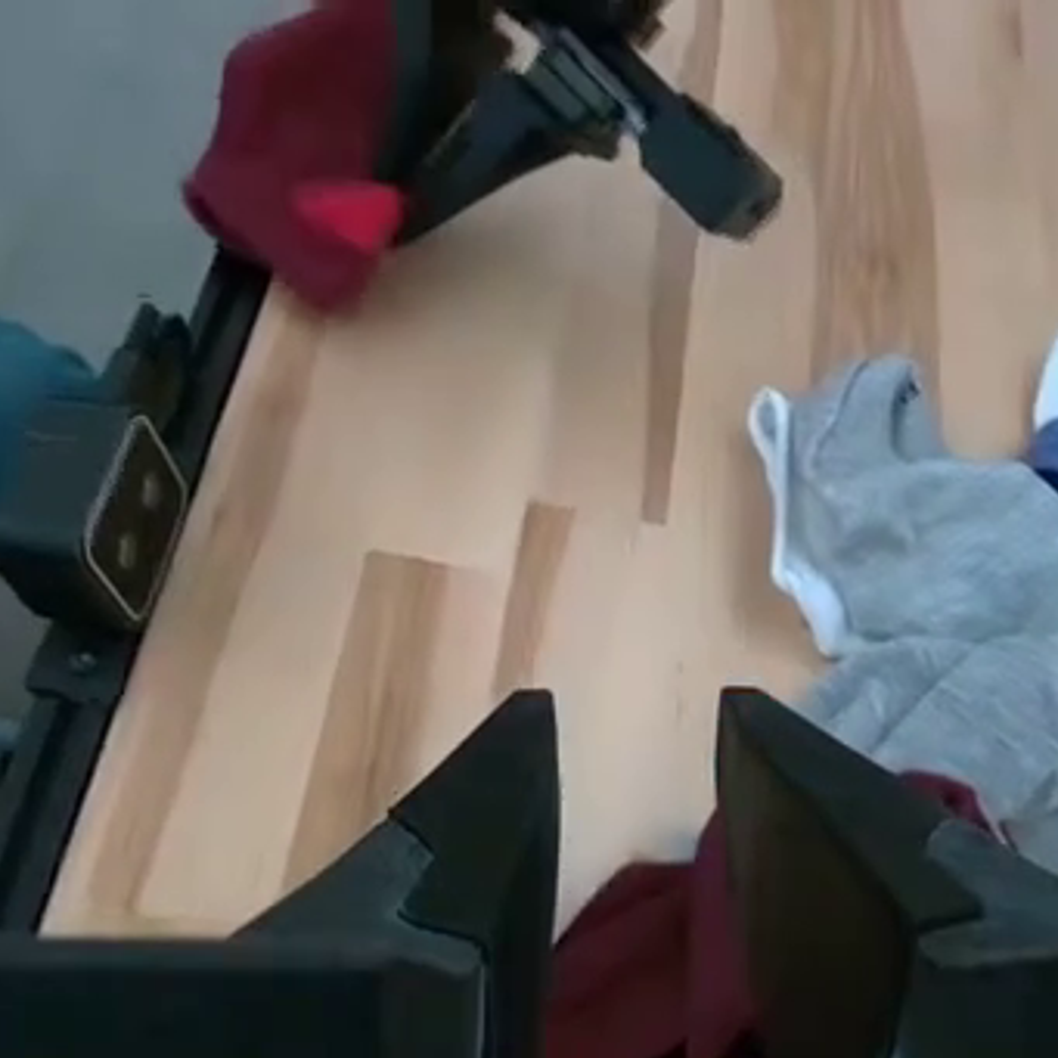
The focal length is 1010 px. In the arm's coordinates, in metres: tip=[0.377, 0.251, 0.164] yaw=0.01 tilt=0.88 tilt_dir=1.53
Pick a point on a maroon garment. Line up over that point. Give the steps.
Maroon garment: at (597, 978)
Where the gripper would land: (543, 957)
Offset right in the image: about 0.009 m
Offset up in the image: about -0.010 m
Image right, in the arm's axes = (cos(yaw), sin(yaw)) = (cos(0.01), sin(0.01)) = (1.000, 0.010)
Image up, in the arm's axes = (-sin(yaw), cos(yaw)) = (-0.010, 1.000)
Move = offset right * image right + offset up * image up = 0.009 * (1.000, 0.010) + (-0.010) * (-0.010, 1.000) = (0.009, -0.010) m
Target = tip + move = (0.377, 0.251) + (0.009, -0.010) = (0.386, 0.241) m
Length of the move = sqrt(0.009^2 + (-0.010)^2) = 0.013 m
Already lined up (within 0.02 m)? 0.013 < 0.02, so yes
